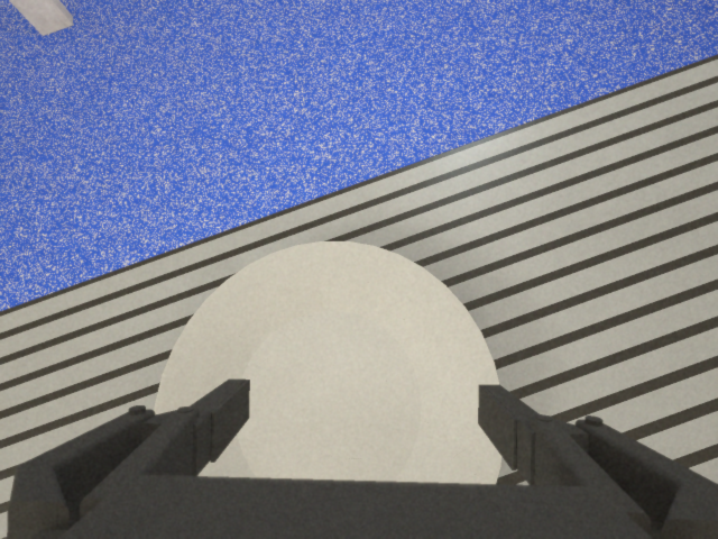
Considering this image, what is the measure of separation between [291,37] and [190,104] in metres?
0.496

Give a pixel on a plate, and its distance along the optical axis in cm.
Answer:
(340, 370), 26.7 cm

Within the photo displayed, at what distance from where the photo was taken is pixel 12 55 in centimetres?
174.8

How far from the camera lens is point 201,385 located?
0.871 ft

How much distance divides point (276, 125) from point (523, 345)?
4.384 ft

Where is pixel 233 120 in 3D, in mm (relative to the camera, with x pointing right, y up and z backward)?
(-471, 560, -1424)

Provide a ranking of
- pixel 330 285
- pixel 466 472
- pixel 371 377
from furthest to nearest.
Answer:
pixel 330 285
pixel 371 377
pixel 466 472

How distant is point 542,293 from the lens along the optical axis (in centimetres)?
27.2

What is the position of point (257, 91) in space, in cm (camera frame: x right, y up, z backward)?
(-39.3, 68.9, -146.5)

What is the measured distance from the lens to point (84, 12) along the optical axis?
1800 millimetres

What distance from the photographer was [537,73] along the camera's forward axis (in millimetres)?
1324

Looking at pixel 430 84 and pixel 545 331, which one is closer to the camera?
pixel 545 331

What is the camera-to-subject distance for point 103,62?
1.647 metres

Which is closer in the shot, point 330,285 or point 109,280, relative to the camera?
point 330,285

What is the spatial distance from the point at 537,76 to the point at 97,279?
147.4 centimetres

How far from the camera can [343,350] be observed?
0.890 ft

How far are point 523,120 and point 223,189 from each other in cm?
104.1

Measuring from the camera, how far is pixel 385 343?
0.884 ft
